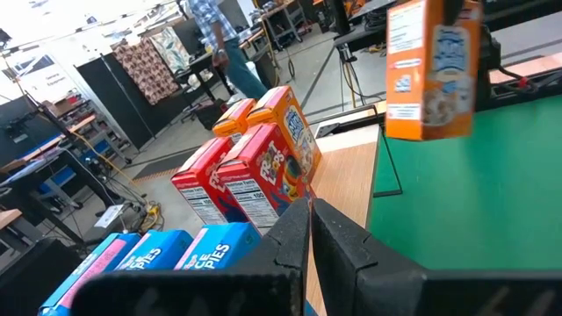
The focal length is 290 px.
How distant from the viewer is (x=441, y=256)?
388 millimetres

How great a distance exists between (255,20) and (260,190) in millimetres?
4927

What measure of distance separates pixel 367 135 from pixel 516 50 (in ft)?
9.77

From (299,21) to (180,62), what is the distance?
2377 millimetres

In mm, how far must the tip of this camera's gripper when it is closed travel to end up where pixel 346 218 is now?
25

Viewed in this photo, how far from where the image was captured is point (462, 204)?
439 millimetres

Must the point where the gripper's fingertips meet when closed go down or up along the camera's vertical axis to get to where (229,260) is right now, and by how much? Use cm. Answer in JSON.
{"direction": "down", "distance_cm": 3.7}

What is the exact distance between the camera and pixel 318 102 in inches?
134.51

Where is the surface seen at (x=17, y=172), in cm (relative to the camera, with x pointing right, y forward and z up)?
(-236.1, 249.4, -10.5)

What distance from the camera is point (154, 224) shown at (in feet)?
9.02

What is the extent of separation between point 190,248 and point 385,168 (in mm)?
491

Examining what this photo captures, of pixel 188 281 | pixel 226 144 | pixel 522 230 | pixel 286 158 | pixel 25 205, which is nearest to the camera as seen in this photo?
pixel 188 281

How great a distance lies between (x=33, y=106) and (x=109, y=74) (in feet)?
8.07

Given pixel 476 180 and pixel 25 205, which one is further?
pixel 25 205

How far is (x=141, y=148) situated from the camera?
5194mm

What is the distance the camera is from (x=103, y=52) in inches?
185.19

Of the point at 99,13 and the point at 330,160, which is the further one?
the point at 99,13

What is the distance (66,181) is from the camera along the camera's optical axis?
360.6 cm

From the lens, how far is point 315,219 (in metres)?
0.09

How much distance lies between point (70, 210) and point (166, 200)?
1.63m

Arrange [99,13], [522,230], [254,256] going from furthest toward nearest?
1. [99,13]
2. [522,230]
3. [254,256]

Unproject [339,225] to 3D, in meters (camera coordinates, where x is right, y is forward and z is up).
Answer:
(0.016, 0.080, -0.018)

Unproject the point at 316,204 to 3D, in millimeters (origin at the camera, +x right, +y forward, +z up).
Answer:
(11, 99, -15)

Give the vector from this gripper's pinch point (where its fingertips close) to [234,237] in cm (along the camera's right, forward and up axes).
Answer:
(-3.9, 6.0, -2.7)

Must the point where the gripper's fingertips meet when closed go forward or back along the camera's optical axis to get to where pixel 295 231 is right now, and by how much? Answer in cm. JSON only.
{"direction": "back", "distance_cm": 3.3}

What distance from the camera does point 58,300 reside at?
0.19 m

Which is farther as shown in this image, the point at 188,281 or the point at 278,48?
the point at 278,48
